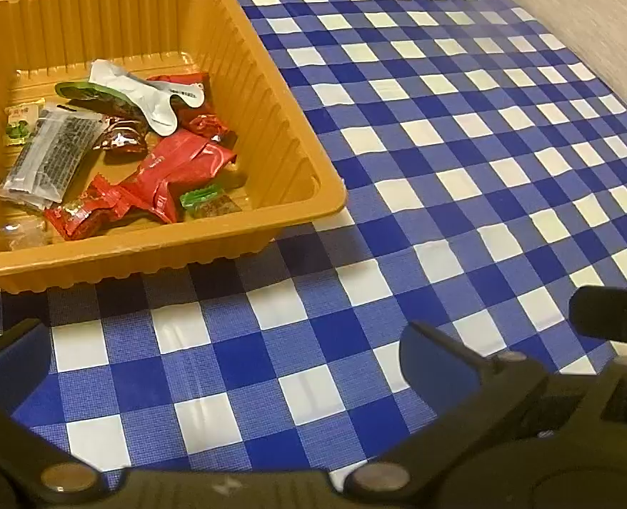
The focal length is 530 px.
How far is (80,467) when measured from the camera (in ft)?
0.201

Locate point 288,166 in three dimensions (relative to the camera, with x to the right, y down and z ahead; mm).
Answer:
(-14, -49, 296)

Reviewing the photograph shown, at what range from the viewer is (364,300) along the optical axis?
0.310 m

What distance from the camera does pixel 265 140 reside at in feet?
1.045

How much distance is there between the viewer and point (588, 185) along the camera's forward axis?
1.370 ft

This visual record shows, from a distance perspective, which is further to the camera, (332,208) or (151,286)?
(151,286)

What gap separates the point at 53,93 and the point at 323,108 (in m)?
0.215

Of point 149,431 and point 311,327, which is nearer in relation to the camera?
point 149,431

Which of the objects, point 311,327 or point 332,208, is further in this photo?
point 311,327

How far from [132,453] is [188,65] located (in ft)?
1.024

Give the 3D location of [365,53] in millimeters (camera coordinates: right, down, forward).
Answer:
(53, -185, 471)

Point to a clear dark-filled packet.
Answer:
[50,162]

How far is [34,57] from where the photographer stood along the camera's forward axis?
0.369 meters

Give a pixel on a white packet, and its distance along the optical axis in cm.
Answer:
[143,94], 33.3 cm

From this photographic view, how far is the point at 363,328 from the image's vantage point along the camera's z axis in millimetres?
300

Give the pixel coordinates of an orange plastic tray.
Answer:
(311, 158)

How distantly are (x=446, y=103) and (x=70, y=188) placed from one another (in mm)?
316

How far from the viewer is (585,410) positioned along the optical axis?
2.97 inches

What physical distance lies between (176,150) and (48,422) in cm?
17.8

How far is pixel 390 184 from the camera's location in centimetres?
37.1
